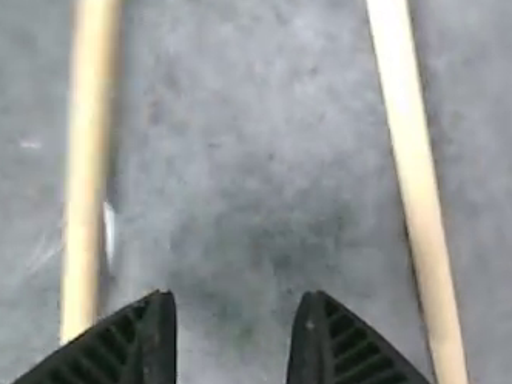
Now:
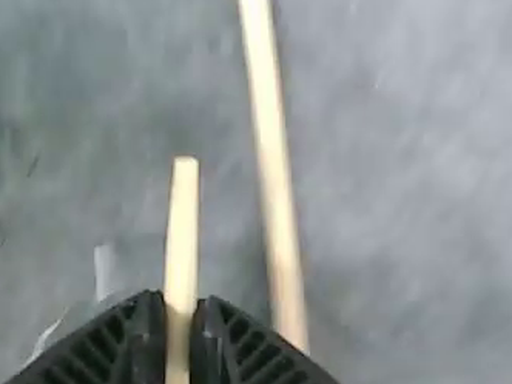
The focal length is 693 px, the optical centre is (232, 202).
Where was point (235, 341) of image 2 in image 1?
on the gripper
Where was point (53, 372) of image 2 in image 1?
on the gripper
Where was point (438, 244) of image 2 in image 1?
out of view
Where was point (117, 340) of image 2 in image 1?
on the gripper
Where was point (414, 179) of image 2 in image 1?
out of view
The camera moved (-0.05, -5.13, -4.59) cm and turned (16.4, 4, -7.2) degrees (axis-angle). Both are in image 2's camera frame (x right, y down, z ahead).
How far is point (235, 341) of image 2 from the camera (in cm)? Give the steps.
Match in image 1: it moves with the camera, so can't triangulate
Estimated depth ~ 12.1 cm
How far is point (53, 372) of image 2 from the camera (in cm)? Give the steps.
Match in image 1: it moves with the camera, so can't triangulate
Estimated depth ~ 10.3 cm
